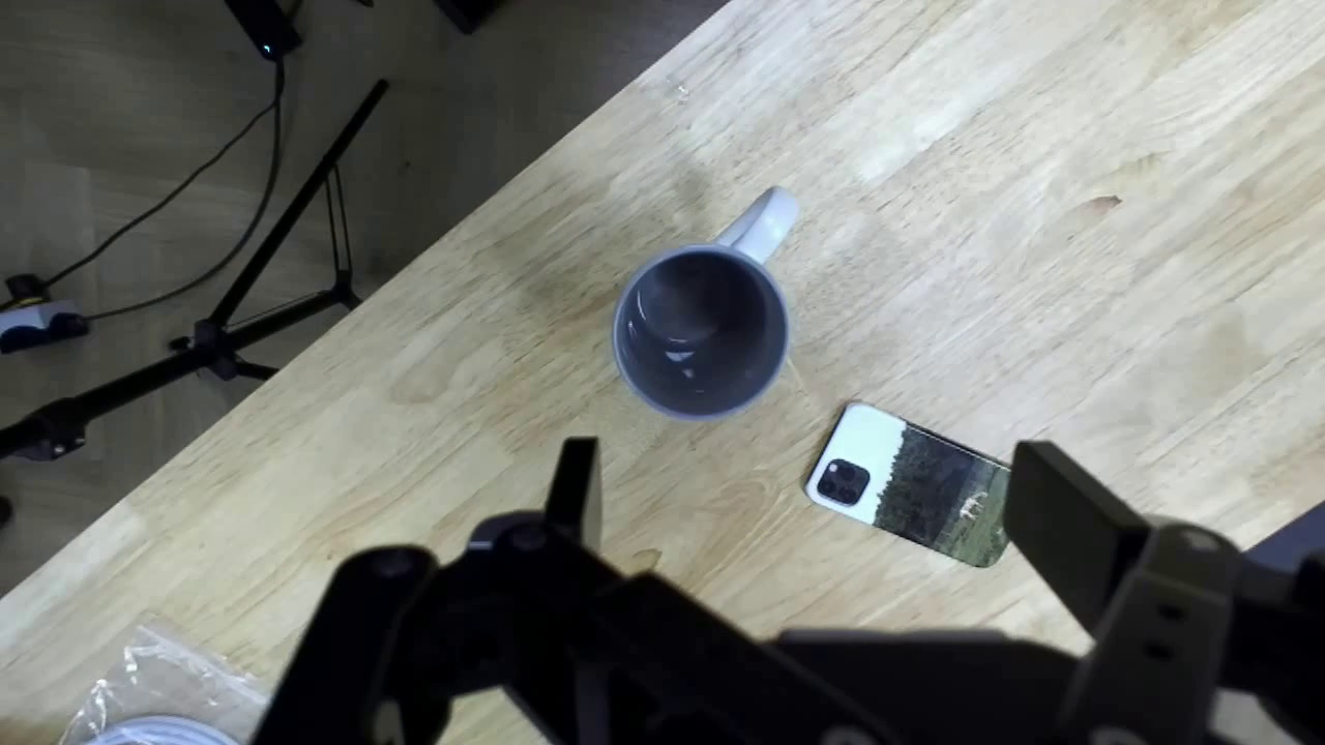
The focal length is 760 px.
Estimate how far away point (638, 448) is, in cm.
50.4
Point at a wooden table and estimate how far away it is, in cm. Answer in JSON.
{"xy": [995, 309], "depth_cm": 49.1}
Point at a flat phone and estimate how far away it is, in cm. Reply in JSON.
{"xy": [916, 485], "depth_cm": 51.0}
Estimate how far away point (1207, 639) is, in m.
0.087
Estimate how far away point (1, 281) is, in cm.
112.0
